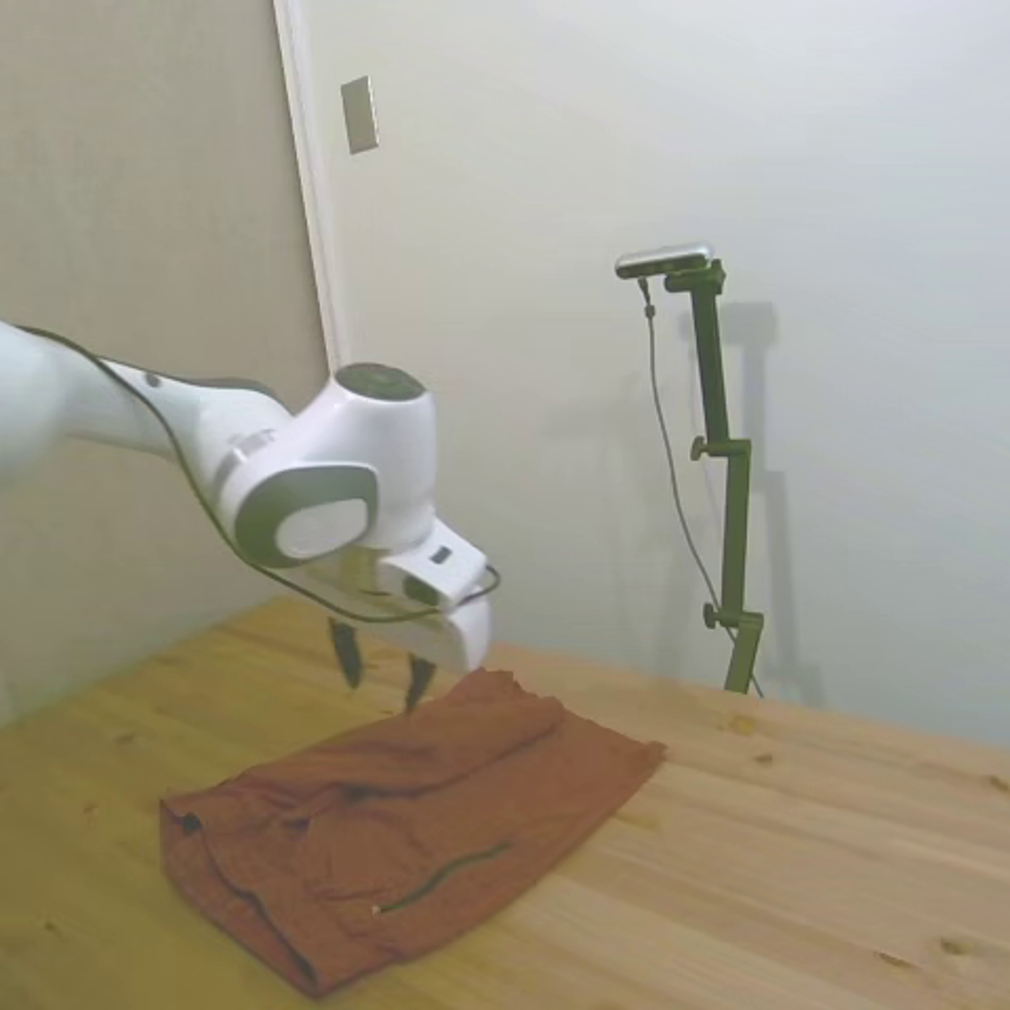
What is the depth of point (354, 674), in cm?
80.9
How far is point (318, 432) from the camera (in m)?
0.586
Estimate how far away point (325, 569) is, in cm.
74.3
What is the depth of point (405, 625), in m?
0.718
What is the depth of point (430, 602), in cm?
66.3
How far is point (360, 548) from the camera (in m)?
0.658
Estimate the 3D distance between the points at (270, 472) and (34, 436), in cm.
15.9
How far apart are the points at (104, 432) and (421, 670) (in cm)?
34.3
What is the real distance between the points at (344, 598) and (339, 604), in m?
0.011
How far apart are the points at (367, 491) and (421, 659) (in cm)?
21.3
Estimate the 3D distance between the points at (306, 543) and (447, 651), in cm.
18.4
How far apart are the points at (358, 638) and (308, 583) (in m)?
0.077
